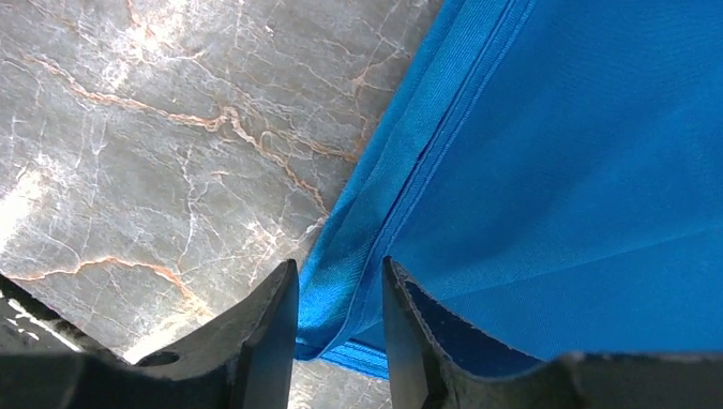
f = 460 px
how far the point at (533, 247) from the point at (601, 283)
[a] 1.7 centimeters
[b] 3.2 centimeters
[b] 3.2 centimeters

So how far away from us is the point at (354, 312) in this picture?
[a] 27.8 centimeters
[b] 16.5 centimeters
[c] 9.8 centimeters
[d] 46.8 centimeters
[b] 16.5 centimeters

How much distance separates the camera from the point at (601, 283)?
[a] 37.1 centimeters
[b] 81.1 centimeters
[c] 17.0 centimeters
[c] 17.0 centimeters

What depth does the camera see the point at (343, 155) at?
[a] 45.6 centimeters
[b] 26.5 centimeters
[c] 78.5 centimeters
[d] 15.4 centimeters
[d] 15.4 centimeters

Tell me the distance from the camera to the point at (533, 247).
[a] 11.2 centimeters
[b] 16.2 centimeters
[b] 16.2 centimeters

